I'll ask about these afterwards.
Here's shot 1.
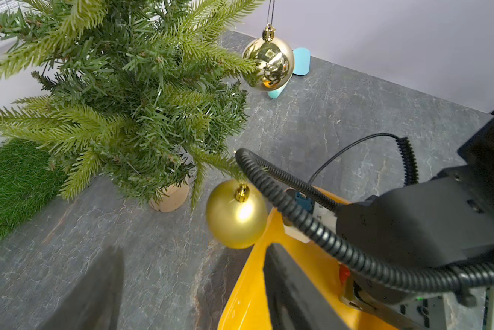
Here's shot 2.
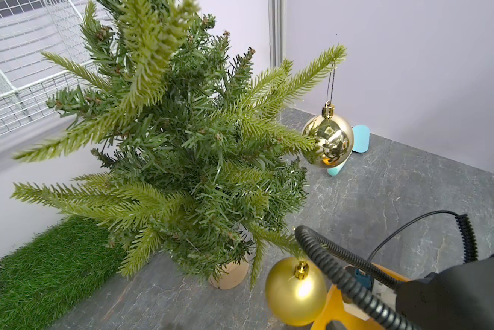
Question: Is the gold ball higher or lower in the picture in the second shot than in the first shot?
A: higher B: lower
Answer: B

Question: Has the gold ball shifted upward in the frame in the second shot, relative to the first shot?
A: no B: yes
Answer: A

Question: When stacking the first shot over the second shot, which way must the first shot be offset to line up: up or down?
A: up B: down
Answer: B

